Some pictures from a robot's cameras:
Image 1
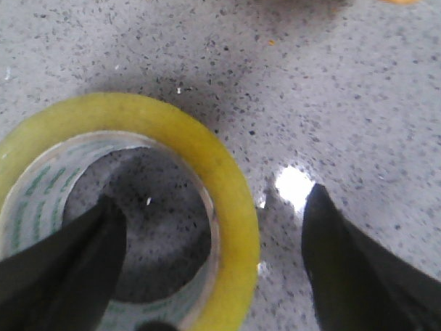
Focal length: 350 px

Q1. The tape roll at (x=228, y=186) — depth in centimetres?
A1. 13.1 cm

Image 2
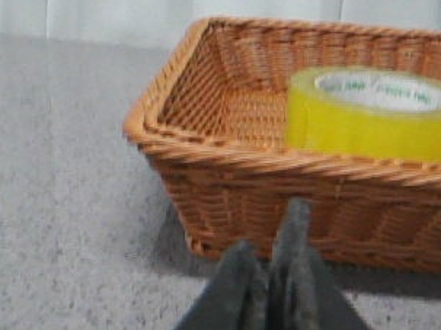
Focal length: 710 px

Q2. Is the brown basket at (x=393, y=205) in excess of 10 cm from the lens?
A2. yes

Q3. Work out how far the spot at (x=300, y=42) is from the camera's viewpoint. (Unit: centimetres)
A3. 60.3 cm

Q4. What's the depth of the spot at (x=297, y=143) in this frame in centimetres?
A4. 40.9 cm

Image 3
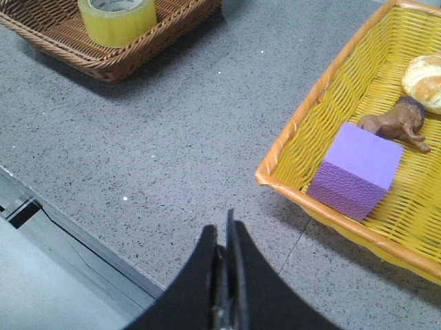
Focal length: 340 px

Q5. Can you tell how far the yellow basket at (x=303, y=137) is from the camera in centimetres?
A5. 35.7 cm

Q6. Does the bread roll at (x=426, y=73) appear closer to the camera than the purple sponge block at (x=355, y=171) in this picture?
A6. no

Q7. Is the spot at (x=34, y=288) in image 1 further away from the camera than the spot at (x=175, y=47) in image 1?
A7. no

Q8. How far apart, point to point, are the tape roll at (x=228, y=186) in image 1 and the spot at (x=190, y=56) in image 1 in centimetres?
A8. 8.3 cm

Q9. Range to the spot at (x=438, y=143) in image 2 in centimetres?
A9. 38.0 cm

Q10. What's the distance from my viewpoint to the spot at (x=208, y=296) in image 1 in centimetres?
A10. 12.9 cm

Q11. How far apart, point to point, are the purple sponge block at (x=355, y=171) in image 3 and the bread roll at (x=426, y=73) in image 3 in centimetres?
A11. 21.2 cm

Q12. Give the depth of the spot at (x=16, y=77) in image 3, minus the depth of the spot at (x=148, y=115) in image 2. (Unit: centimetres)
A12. 15.4 cm

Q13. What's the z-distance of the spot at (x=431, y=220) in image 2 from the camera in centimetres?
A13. 31.2 cm

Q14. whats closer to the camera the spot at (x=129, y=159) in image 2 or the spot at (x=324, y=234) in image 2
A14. the spot at (x=324, y=234) in image 2

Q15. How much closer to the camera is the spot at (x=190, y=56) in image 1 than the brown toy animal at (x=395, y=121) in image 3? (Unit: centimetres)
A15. 21.2 cm

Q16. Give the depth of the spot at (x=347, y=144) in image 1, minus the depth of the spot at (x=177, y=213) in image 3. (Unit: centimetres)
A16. -17.9 cm

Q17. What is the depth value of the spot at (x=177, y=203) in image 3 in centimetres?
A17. 36.4 cm

